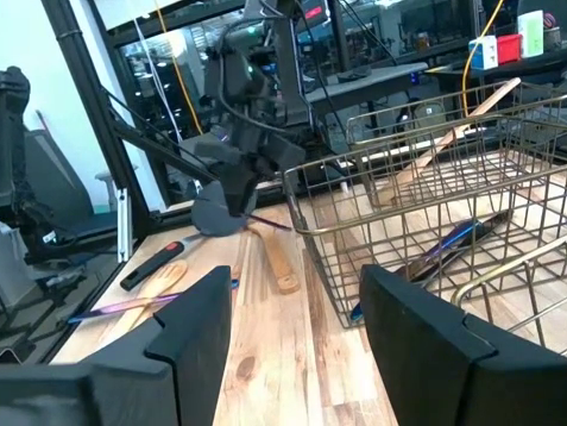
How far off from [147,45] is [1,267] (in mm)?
2238

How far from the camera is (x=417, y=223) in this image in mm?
544

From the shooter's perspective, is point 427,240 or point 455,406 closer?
point 455,406

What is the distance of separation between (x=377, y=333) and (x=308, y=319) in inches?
12.62

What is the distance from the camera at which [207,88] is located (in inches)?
19.48

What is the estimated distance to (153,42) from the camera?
3.476 meters

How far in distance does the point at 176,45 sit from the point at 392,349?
12.834 feet

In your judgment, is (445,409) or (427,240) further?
(427,240)

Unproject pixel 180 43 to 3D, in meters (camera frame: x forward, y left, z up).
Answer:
(3.518, 0.964, 1.573)

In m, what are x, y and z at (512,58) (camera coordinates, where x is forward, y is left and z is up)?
(2.328, -1.350, 0.910)

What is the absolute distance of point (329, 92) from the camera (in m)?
1.138

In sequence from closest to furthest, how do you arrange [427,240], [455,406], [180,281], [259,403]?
1. [455,406]
2. [259,403]
3. [427,240]
4. [180,281]

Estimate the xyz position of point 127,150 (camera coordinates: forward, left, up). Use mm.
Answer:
(744, 308, 123)

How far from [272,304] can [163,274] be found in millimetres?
216

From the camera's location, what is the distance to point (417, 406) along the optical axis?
0.250ft

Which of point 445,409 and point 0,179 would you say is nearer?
point 445,409

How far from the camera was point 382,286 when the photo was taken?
90 millimetres

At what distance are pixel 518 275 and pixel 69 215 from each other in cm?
253.9

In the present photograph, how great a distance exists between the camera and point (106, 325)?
485 millimetres

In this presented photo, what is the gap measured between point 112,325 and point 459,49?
141.28 inches

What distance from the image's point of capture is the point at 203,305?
0.077m

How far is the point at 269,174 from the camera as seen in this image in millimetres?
559

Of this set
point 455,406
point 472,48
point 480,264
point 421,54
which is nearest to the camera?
point 455,406
